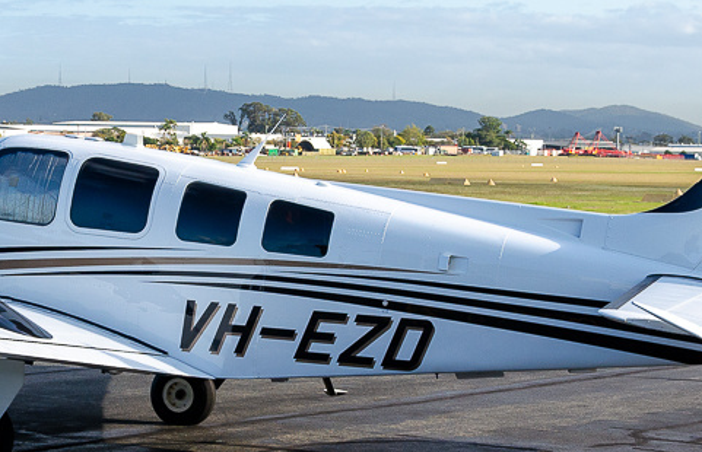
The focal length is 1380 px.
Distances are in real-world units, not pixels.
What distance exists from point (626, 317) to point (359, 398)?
6643 mm

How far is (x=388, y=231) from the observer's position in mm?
12233

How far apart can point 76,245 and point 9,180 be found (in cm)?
98

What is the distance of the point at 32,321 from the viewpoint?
484 inches

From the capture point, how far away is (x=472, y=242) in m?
12.1

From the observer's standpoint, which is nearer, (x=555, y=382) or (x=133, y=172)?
(x=133, y=172)

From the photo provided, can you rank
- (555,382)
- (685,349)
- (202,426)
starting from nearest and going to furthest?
(685,349) → (202,426) → (555,382)

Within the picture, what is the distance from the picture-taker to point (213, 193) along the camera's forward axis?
12.5 m

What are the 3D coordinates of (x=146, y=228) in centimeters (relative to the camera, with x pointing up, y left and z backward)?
(-2, 187, -1255)

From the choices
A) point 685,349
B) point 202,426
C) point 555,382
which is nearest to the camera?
point 685,349

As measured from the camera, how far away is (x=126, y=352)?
39.5ft

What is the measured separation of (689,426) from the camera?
51.0 ft

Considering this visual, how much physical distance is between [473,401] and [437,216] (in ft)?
15.5

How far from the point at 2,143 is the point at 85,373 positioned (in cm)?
521

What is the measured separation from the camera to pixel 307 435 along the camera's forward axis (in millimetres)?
14085

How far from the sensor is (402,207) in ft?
41.5

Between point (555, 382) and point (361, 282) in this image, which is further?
point (555, 382)

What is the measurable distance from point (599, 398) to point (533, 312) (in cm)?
590

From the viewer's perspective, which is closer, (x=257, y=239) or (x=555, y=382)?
(x=257, y=239)

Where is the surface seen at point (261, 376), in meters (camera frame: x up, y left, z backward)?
(-1.34, 0.79, -12.18)

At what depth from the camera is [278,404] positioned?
629 inches

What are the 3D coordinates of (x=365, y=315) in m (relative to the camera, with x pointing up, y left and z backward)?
(-0.78, -0.12, -12.04)

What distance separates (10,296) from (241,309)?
2.28 metres
